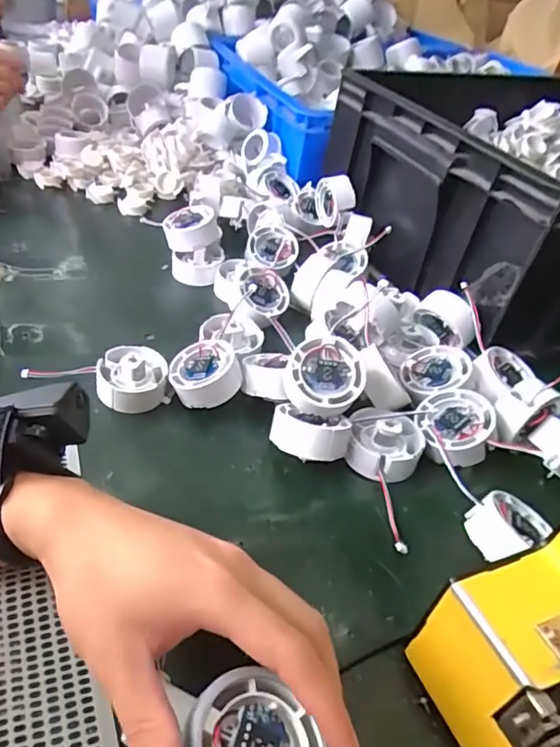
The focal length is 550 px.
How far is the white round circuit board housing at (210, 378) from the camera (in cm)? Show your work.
Edge pixels: (168, 374), (242, 374)
Real size ≈ 5.8 cm
Size in pixels = 242 - 168 = 74 px
Depth = focal length · real size / size in pixels = 550 · 5.8 / 74 = 43.1 cm
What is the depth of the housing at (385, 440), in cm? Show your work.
Edge pixels: (348, 445), (425, 445)
Real size ≈ 5.6 cm
Size in pixels = 425 - 348 = 77 px
Depth = focal length · real size / size in pixels = 550 · 5.6 / 77 = 40.0 cm
